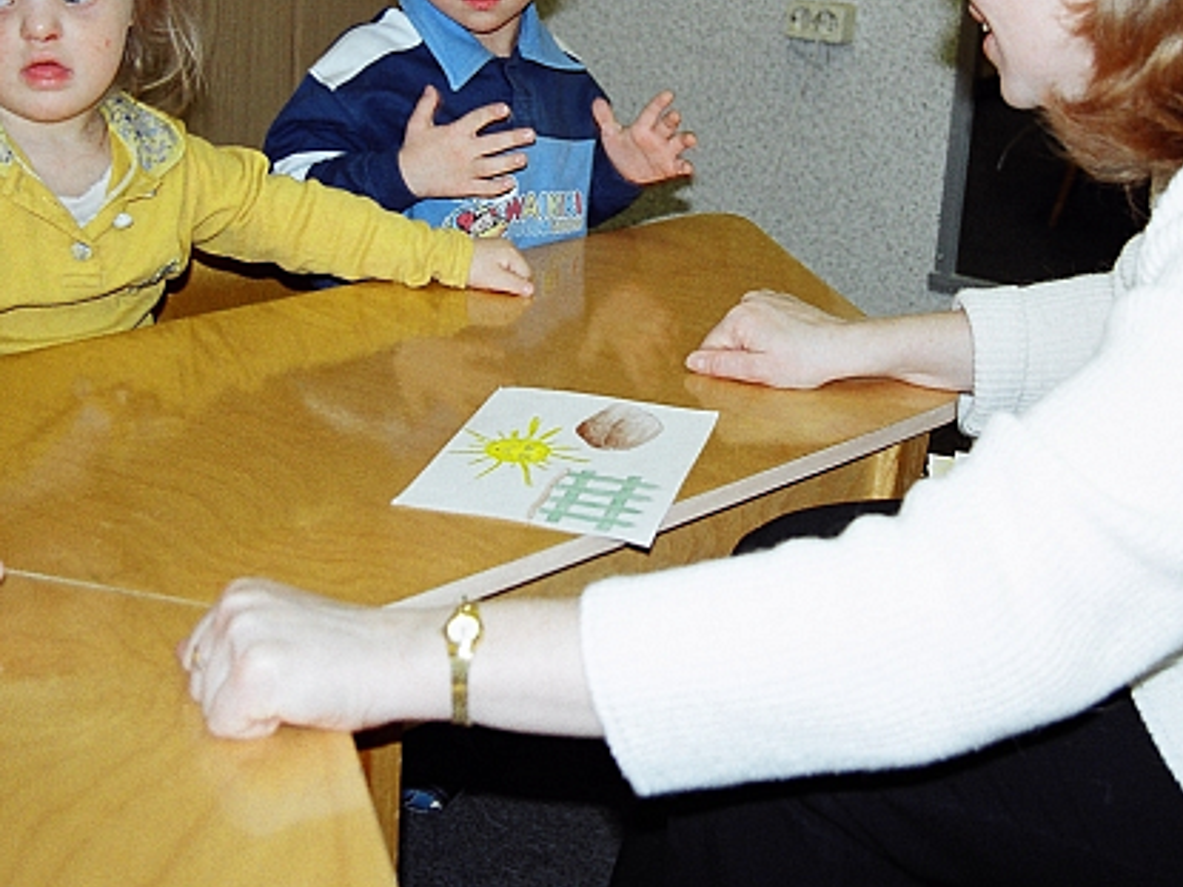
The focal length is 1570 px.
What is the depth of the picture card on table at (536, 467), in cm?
124.0
